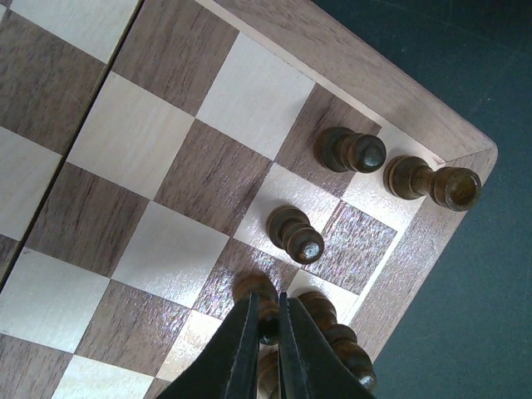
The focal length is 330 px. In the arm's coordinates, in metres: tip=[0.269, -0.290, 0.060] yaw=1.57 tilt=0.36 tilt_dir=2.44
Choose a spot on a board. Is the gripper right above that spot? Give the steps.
Board: pixel (154, 150)
Where the gripper would land: (269, 314)
Error right in the picture ≈ -0.032 m
Error up in the picture ≈ 0.047 m
Picture right, in the arm's axes = (cos(yaw), sin(yaw)) = (cos(1.57), sin(1.57)) = (0.001, 1.000)
Picture up, in the arm's axes = (-sin(yaw), cos(yaw)) = (-1.000, 0.001)
Move = error right × picture right + error up × picture up = -0.032 × (0.001, 1.000) + 0.047 × (-1.000, 0.001) = (-0.047, -0.032) m
New position = tip + move = (0.269, -0.290) + (-0.047, -0.032) = (0.222, -0.322) m
Length of the move = √((-0.047)² + (-0.032)²) = 0.057 m
Lined up (within 0.02 m)? 0.057 ≥ 0.02, so no
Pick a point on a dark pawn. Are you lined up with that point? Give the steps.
Dark pawn: pixel (342, 150)
Where the gripper would land: (269, 314)
Error right in the picture ≈ 0.024 m
Error up in the picture ≈ 0.048 m
Picture right, in the arm's axes = (cos(yaw), sin(yaw)) = (cos(1.57), sin(1.57)) = (0.001, 1.000)
Picture up, in the arm's axes = (-sin(yaw), cos(yaw)) = (-1.000, 0.001)
Move = error right × picture right + error up × picture up = 0.024 × (0.001, 1.000) + 0.048 × (-1.000, 0.001) = (-0.048, 0.024) m
New position = tip + move = (0.269, -0.290) + (-0.048, 0.024) = (0.221, -0.266) m
Length of the move = √((-0.048)² + 0.024²) = 0.054 m
Lined up (within 0.02 m)? 0.054 ≥ 0.02, so no
